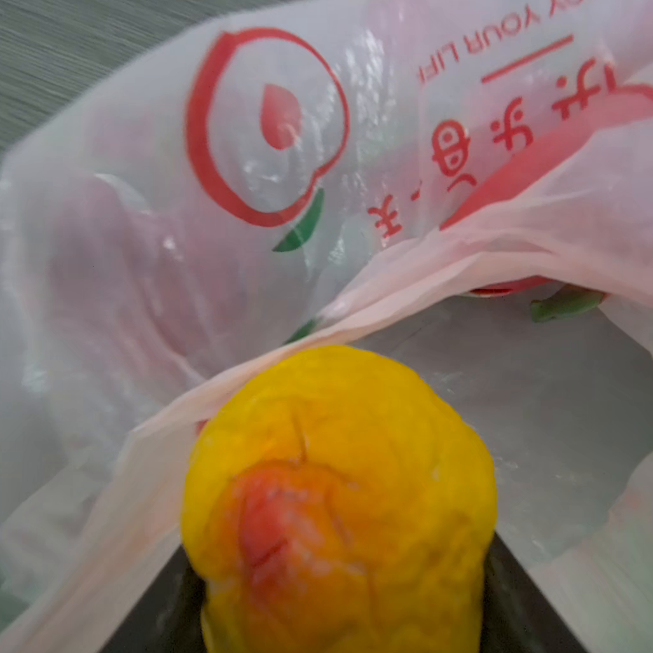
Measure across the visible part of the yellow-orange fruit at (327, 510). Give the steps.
Real size ≈ 5.8 cm
Endpoints: (182, 510), (496, 510)
Size in pixels = 496 − 182 = 314 px
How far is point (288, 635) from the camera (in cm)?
6.4
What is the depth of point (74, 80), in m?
0.250
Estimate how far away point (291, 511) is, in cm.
6.8
